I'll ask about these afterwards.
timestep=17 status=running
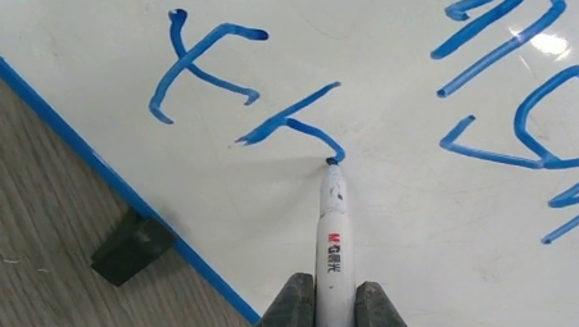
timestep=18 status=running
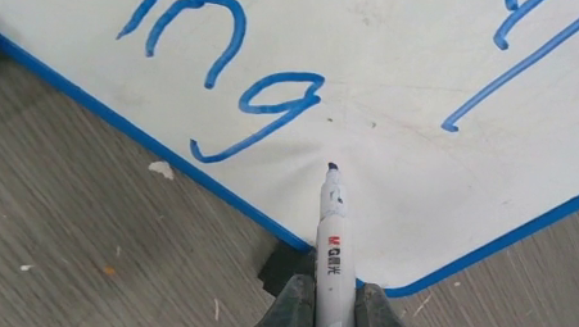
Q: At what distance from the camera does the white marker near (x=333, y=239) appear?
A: 14.7cm.
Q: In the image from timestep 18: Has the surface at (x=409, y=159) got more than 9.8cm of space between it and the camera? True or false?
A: True
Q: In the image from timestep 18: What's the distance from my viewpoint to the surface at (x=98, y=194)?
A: Looks like 22.8cm.
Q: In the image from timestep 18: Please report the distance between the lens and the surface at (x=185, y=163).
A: Roughly 21.6cm from the viewpoint.
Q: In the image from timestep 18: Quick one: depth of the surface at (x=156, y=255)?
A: Estimated at 23.6cm.
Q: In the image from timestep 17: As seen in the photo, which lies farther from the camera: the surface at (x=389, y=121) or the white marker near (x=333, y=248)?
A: The surface at (x=389, y=121), I'd say.
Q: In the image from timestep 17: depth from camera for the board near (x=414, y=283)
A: 20.1cm.
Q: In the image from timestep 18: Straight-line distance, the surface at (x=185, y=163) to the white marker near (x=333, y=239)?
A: The distance is about 8.8cm.
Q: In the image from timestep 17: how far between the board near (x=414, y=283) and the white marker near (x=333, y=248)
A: ~7.3cm
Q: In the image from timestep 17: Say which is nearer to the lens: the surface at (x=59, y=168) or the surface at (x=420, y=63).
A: The surface at (x=420, y=63), it seems.
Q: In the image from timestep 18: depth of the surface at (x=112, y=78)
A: Close to 19.6cm.
